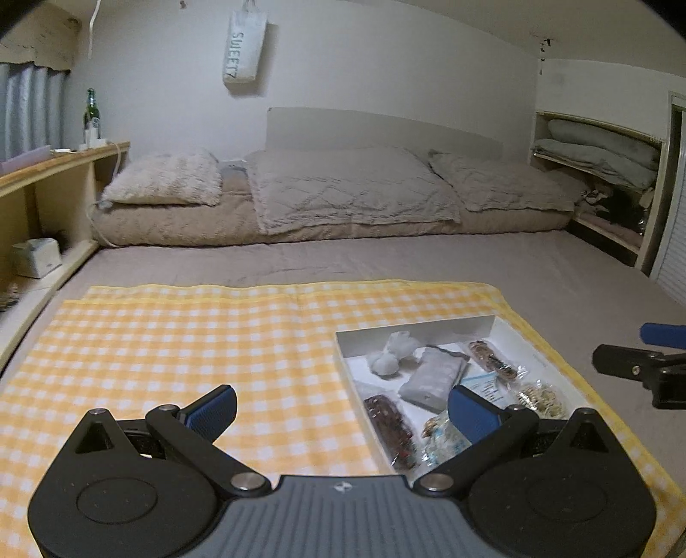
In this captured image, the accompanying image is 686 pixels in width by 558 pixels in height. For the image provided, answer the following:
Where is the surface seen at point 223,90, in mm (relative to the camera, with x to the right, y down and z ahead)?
(-454, -840, 930)

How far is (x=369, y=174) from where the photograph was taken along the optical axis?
103.0cm

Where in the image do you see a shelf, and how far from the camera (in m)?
(606, 233), 1.090 m

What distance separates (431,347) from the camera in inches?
20.54

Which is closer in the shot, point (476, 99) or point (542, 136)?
point (476, 99)

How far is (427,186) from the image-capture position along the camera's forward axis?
1.05 meters

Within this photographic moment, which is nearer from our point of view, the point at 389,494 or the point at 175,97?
the point at 389,494

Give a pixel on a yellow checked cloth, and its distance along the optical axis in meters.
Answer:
(215, 339), 0.513 meters

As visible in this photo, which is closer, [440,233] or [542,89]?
[440,233]

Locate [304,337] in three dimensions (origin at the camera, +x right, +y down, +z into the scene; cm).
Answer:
(-6.6, 4.2, 54.1)

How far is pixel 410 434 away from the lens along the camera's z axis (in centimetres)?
34.2

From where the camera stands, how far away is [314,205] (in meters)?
0.92

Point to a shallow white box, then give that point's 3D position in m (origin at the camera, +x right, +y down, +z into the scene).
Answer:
[450,326], at (0.185, 0.024, 0.532)

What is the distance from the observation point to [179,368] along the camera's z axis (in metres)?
0.44

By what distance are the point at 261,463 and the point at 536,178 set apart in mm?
1559

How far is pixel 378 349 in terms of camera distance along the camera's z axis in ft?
1.66

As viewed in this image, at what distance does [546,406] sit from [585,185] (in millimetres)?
1562

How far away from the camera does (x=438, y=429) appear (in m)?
0.33

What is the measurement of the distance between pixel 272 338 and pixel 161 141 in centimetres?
101.2

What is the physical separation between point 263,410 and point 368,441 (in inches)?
5.66
